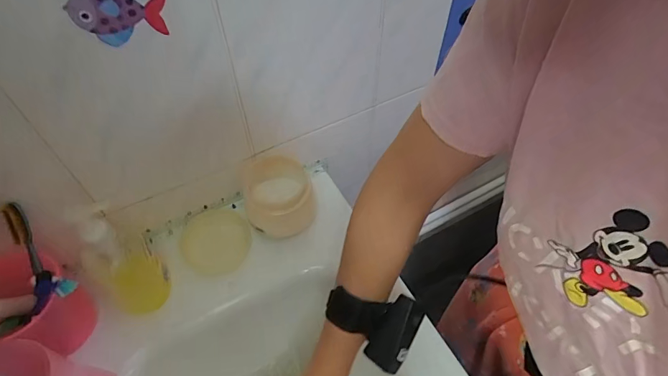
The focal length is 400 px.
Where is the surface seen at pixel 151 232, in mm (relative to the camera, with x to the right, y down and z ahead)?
(-252, 61, 560)

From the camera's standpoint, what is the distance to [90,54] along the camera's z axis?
367 mm

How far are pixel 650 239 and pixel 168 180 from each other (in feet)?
1.589

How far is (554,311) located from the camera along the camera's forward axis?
263 millimetres

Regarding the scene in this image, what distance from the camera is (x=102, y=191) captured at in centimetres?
47.4

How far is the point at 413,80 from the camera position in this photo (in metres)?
0.611

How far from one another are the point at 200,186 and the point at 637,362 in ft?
1.590

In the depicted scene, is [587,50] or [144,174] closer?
[587,50]

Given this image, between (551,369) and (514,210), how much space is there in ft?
0.431

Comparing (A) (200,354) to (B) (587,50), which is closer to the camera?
(B) (587,50)

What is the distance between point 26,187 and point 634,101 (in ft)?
1.686

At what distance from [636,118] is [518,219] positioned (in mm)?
93

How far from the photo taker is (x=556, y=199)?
23.2 cm

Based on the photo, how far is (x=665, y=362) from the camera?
0.202 meters

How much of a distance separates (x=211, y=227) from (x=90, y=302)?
17.1 centimetres

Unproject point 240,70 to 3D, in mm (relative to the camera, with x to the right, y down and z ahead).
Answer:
(-104, -131, 450)

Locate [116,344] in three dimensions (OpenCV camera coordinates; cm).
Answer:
(-26.0, 18.8, 48.3)

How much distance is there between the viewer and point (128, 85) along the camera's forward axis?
406 mm

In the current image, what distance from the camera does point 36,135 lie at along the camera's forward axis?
1.286 ft

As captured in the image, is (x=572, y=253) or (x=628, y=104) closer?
(x=628, y=104)

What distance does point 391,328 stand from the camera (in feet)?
1.260

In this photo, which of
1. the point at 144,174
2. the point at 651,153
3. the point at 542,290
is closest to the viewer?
the point at 651,153

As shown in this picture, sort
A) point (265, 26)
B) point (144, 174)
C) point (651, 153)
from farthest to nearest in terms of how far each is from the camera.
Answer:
point (144, 174), point (265, 26), point (651, 153)
